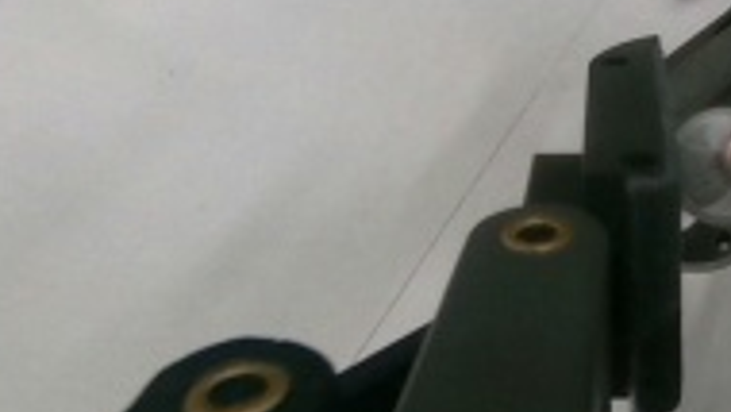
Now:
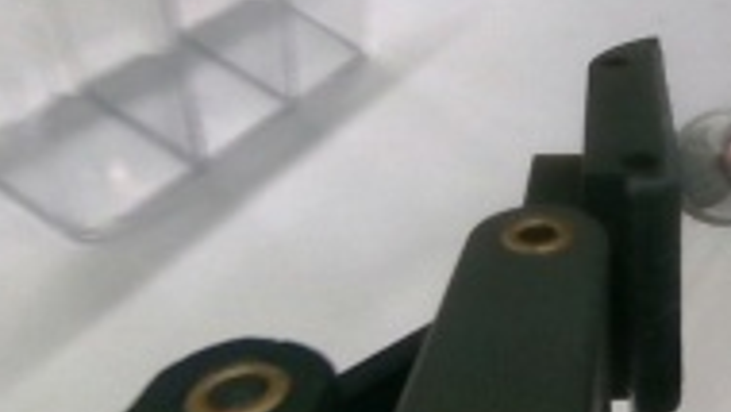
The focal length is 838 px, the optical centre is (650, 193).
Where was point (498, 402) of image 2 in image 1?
on the gripper
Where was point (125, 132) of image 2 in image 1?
out of view
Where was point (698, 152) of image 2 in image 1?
moved
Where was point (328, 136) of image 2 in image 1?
out of view
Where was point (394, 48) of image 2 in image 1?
out of view
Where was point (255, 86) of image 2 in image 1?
out of view
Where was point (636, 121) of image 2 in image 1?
on the gripper
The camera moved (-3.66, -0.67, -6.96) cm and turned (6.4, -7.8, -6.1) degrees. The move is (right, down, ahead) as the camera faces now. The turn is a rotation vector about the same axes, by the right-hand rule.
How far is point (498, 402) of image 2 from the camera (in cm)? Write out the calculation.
Match in image 1: it moves with the camera, so can't triangulate
Estimated depth ≈ 6.0 cm
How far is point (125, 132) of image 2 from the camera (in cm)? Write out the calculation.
Match in image 1: out of view, so can't triangulate
Estimated depth ≈ 24.4 cm
